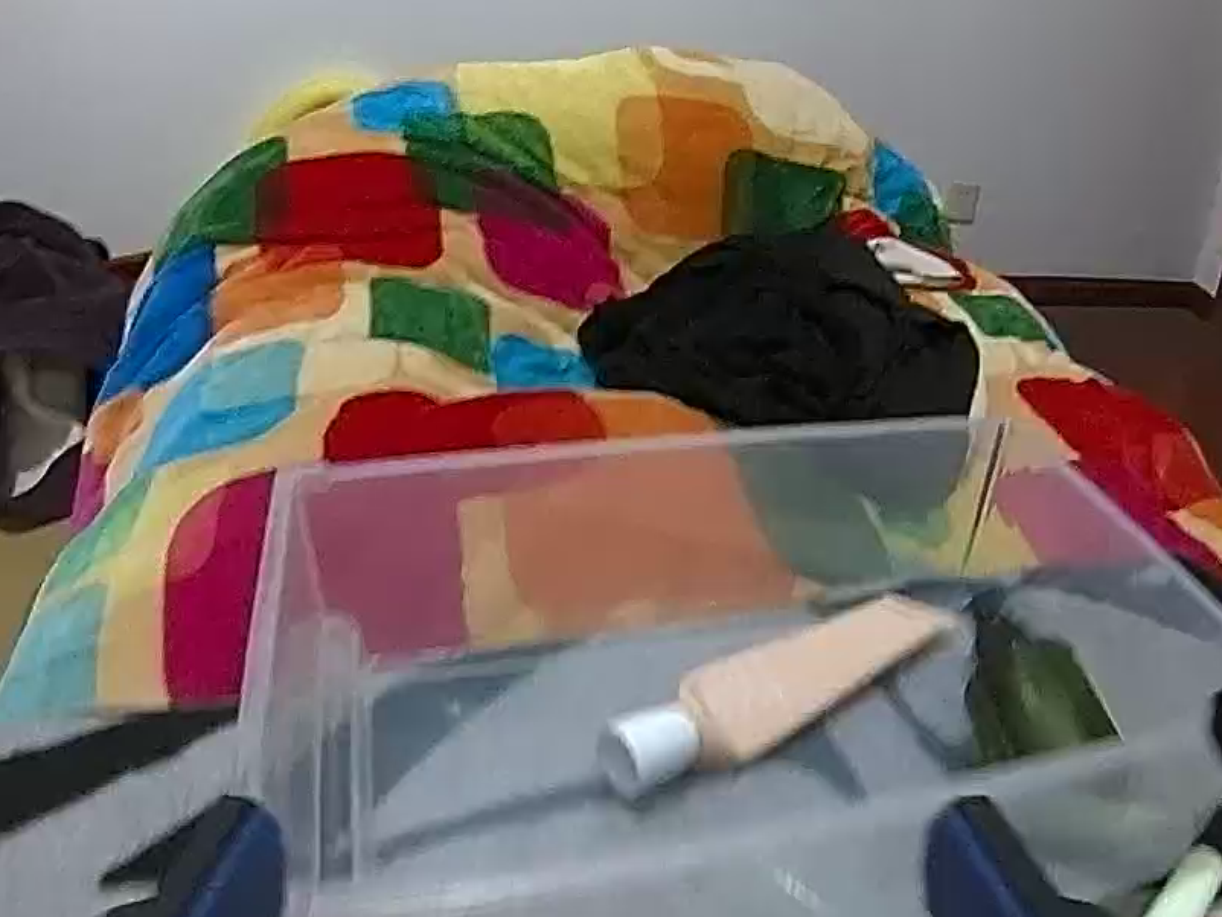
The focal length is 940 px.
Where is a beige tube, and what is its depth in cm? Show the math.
Pixel: (738, 707)
Edge pixels: (758, 645), (793, 735)
Span in the image = √((793 − 758)² + (735 − 645)²) = 97 px
Actual span ≈ 3.1 cm
Distance = focal length × actual span / span in the image = 940 × 3.1 / 97 = 30.0 cm
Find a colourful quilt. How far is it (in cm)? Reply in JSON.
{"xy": [381, 281], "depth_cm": 70.3}
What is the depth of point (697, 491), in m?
0.304
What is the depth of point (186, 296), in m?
0.695
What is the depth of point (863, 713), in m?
0.296
